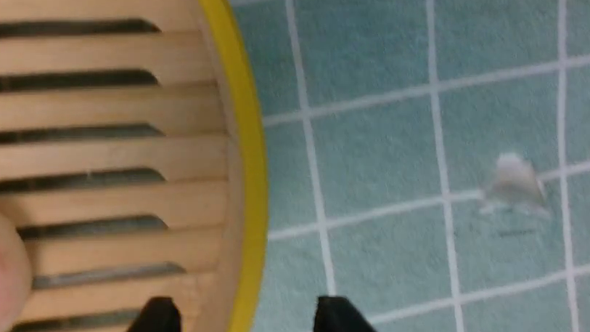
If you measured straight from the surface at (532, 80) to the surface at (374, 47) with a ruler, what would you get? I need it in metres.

~0.059m

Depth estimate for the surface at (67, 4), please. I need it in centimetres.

~17.8cm

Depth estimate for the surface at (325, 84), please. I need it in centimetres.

~22.2cm

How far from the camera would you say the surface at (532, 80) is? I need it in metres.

~0.240m

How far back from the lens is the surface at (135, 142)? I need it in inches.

~7.4in

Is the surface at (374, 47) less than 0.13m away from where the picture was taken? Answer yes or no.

No

